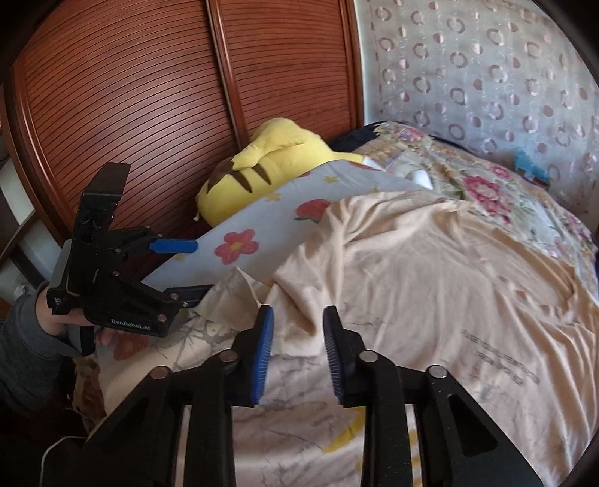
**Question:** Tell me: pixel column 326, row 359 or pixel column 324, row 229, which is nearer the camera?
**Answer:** pixel column 326, row 359

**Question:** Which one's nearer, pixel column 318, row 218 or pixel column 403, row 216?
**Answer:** pixel column 403, row 216

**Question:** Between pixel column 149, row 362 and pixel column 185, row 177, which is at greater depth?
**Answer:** pixel column 185, row 177

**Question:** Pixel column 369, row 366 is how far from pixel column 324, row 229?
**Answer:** 16.8 centimetres

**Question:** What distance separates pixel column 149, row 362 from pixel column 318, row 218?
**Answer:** 22.7 centimetres

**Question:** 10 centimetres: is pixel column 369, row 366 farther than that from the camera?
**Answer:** no

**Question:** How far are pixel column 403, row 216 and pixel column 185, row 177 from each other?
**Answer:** 70.2 centimetres

